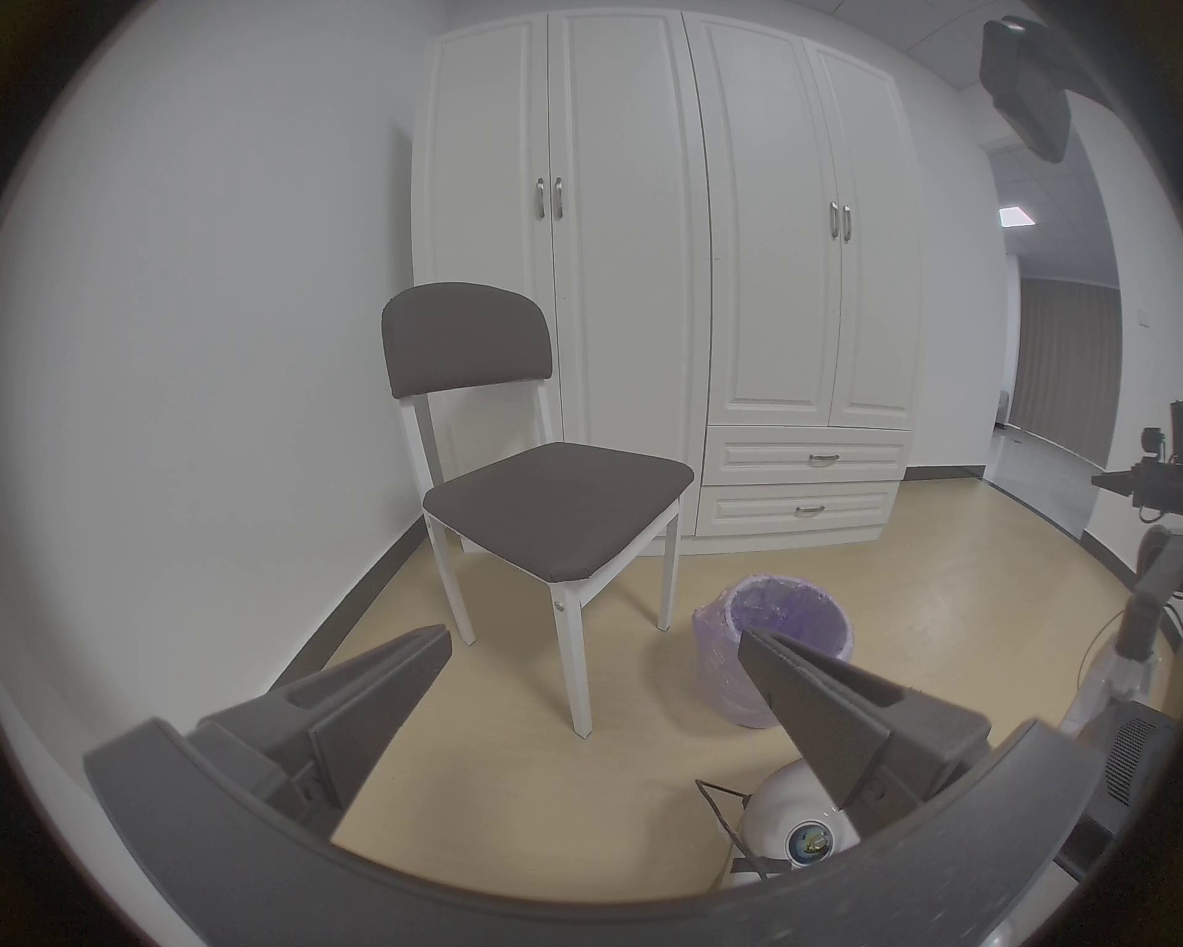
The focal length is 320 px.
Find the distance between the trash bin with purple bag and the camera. 52.3 centimeters
